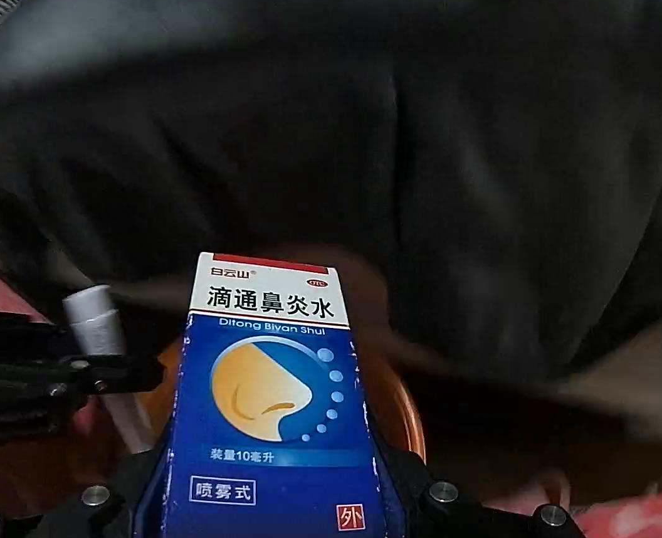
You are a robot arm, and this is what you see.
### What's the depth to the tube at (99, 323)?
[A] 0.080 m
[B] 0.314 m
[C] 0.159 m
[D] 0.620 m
C

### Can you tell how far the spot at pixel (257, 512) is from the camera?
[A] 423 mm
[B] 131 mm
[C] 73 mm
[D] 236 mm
C

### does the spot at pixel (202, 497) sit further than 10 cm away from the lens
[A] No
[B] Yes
A

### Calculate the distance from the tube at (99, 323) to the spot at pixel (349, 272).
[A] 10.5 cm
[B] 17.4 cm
B

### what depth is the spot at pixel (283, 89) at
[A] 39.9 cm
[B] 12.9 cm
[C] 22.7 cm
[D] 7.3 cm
B

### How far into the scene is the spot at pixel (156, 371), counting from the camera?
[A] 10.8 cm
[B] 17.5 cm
B

